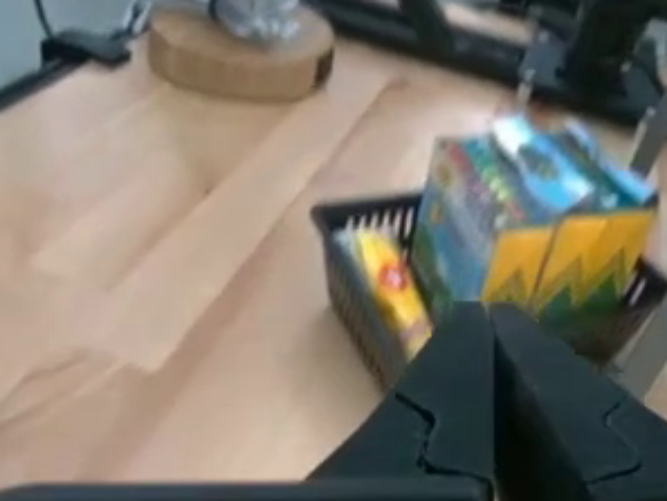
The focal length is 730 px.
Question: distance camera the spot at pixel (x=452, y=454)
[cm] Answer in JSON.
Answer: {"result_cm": 6.2}

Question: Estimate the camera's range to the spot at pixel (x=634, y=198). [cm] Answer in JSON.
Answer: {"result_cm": 31.2}

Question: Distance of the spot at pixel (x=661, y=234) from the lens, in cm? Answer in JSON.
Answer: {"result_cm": 49.0}

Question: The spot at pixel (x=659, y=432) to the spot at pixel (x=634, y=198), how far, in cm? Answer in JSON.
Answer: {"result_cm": 27.2}

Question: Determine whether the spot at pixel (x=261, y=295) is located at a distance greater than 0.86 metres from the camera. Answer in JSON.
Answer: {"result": false}

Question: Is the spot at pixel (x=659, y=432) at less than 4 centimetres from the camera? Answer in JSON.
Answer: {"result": false}

